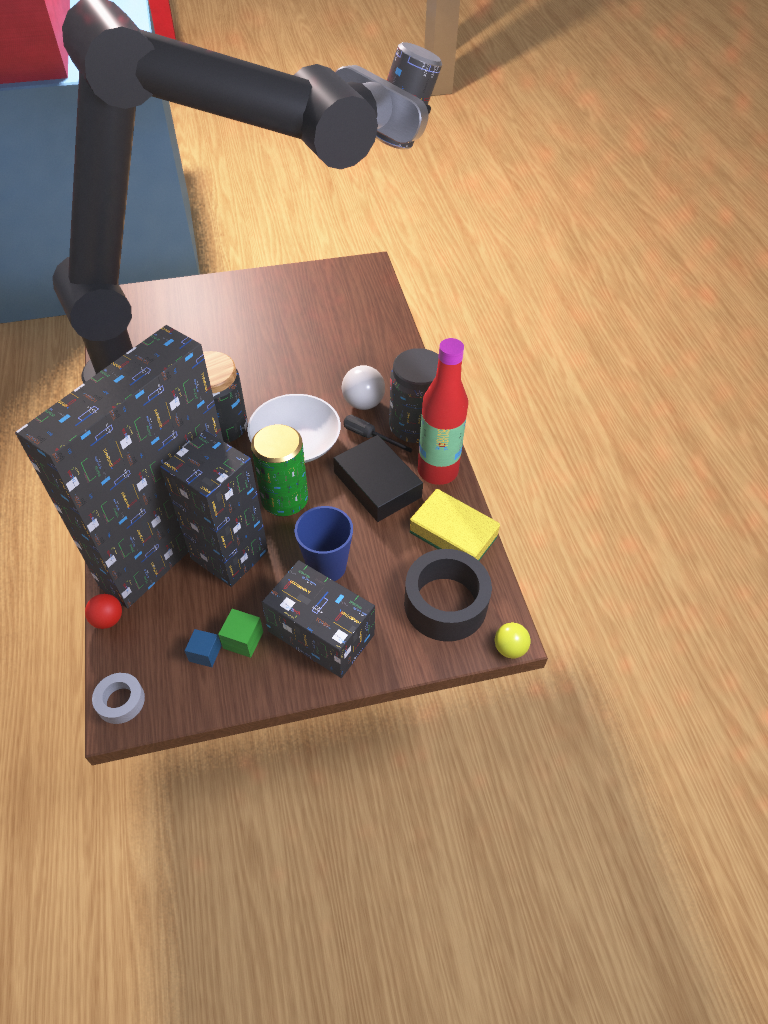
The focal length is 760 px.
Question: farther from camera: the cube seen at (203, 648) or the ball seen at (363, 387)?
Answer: the ball

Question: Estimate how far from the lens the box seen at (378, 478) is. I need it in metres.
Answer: about 1.055 m

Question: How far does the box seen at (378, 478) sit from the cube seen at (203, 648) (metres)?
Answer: about 0.330 m

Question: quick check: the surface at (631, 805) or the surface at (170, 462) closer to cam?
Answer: the surface at (170, 462)

